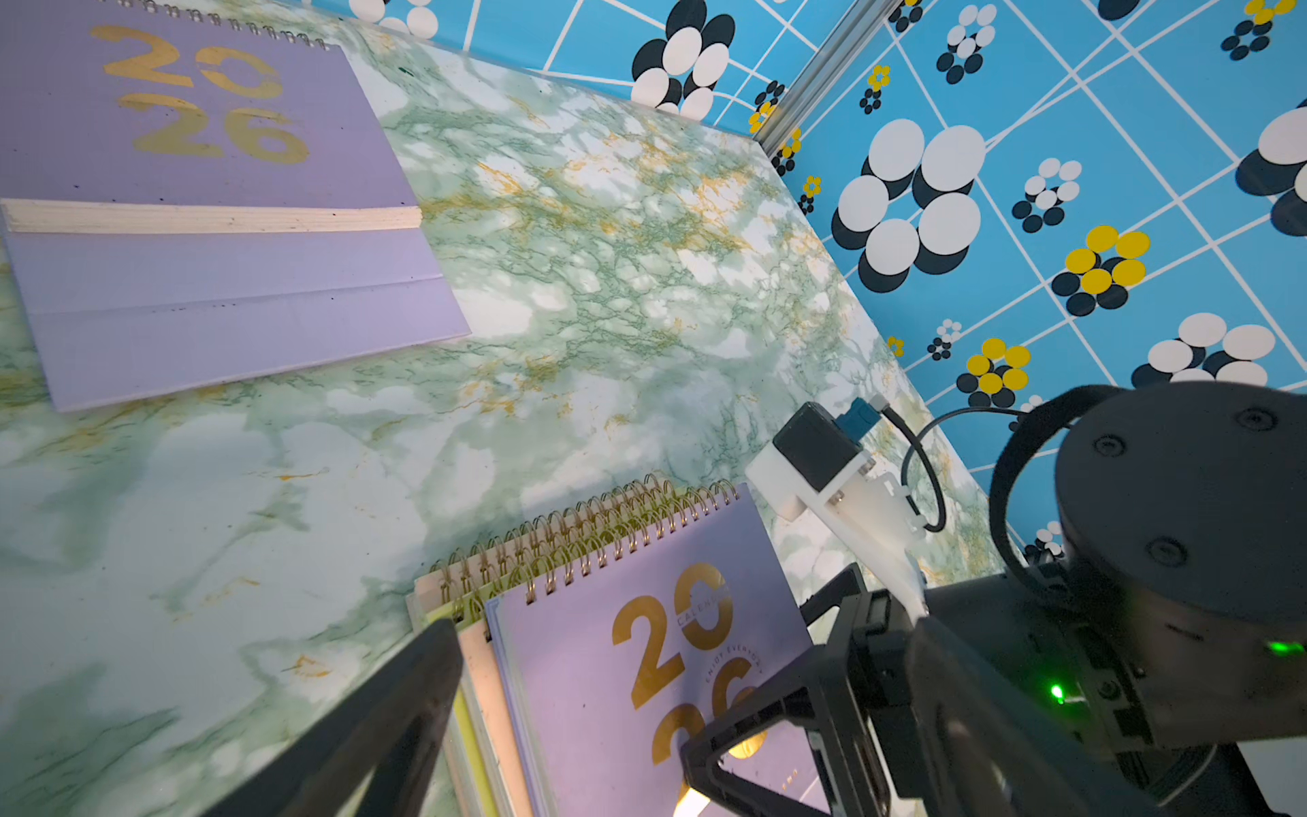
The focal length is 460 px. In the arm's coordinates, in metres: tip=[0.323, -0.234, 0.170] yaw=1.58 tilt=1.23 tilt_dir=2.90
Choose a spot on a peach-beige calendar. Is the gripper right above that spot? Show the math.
Peach-beige calendar: pixel (495, 699)
Where the gripper would land: (508, 698)
Error right in the image ≈ -0.002 m
Error up in the image ≈ 0.000 m
Image right, in the arm's axes = (cos(yaw), sin(yaw)) = (cos(1.58), sin(1.58)) = (-0.009, 1.000)
Image up, in the arm's axes = (-sin(yaw), cos(yaw)) = (-1.000, -0.009)
Move = error right · image right + error up · image up = -0.002 · (-0.009, 1.000) + 0.000 · (-1.000, -0.009) = (0.000, -0.002) m
New position = tip + move = (0.323, -0.234) + (0.000, -0.002) = (0.323, -0.236) m
Distance to move = √(0.000² + (-0.002)²) = 0.002 m
Lined up (within 0.02 m)? 0.002 < 0.02, so yes
